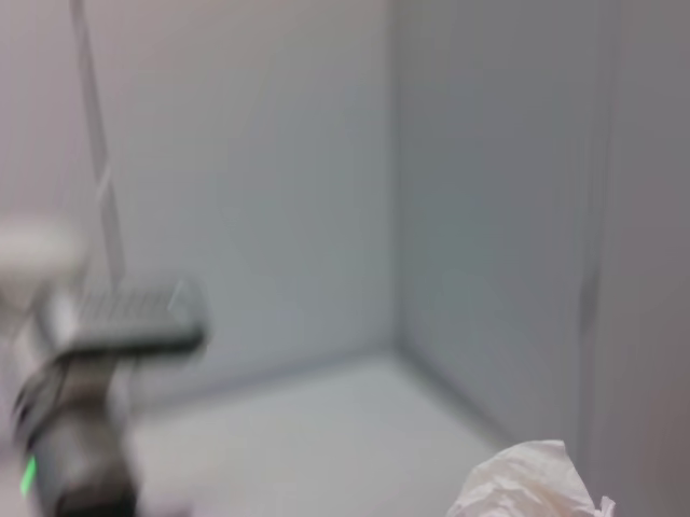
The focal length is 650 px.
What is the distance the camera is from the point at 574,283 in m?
0.545

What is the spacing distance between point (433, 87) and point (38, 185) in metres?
0.447

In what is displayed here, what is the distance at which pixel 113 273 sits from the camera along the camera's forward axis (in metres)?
0.782

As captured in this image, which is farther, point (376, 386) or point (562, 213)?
point (376, 386)

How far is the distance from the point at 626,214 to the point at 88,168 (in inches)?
22.06

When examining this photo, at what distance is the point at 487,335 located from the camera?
0.693m

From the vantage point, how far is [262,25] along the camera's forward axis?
750mm

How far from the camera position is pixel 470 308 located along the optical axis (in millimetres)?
718

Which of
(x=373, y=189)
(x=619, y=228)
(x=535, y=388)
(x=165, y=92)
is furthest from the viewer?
(x=373, y=189)

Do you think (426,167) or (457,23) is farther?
(426,167)

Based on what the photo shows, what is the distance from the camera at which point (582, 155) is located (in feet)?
1.676

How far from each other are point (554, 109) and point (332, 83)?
340 millimetres

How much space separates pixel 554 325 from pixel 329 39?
43.3cm

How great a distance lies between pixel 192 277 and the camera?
0.811 metres

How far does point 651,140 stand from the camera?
445 millimetres

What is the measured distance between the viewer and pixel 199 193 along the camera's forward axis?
782 mm

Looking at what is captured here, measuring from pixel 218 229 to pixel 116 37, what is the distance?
24.1 centimetres

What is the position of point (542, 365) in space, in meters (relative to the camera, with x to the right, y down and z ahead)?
(0.176, 0.098, 0.607)

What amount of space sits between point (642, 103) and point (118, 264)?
59.1 centimetres

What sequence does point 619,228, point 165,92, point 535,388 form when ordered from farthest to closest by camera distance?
point 165,92, point 535,388, point 619,228

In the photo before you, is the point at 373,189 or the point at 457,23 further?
the point at 373,189

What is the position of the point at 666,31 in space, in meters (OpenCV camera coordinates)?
(0.200, -0.145, 0.419)

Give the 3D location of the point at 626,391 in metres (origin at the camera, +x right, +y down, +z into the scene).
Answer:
(0.212, 0.102, 0.508)
